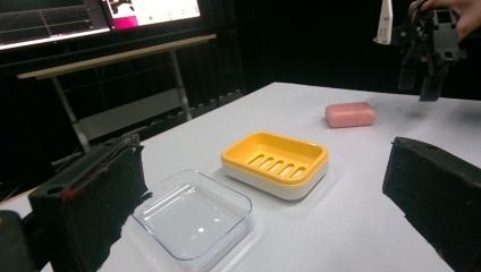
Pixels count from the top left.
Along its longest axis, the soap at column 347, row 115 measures 80 mm.
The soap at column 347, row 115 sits 428 mm from the camera.
